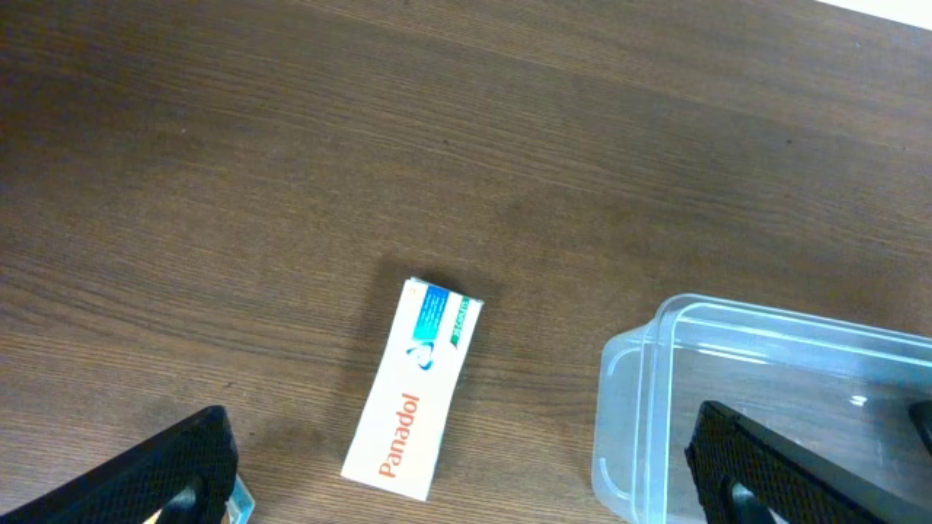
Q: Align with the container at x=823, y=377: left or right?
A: Right, no doubt.
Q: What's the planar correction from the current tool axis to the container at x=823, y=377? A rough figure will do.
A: Shift 27 cm to the right and 16 cm down.
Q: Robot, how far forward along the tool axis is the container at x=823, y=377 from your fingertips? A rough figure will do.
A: Approximately 21 cm.
